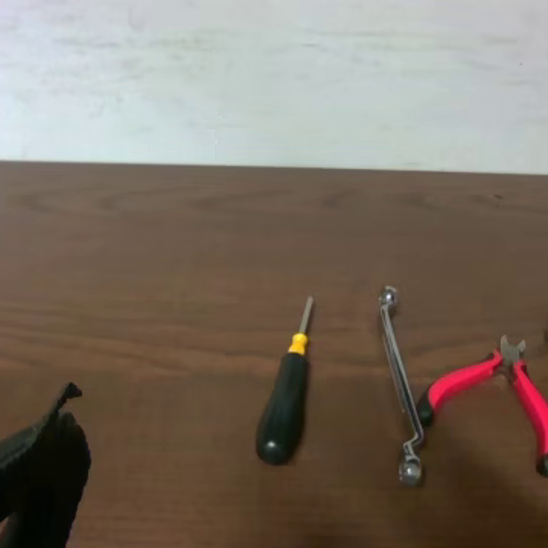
quick one: wrist camera frame, up or down for the fingers to point at the wrench
Reply in plain English. Answer: It's down.
Relative to the hand, does the red-handled pliers fall on the left or right? Reply in plain English. Answer: right
How far left or right of the fingertips is the wrench in cm? A rough figure will do. Reply in plain English. Answer: It's 5 cm right.
is the screwdriver left of the jaws
Answer yes or no. Answer: yes
What's the forward offset of the wrench from the fingertips along the tool axis in cm? A rough figure will do. Reply in plain English. Answer: Approx. 12 cm.
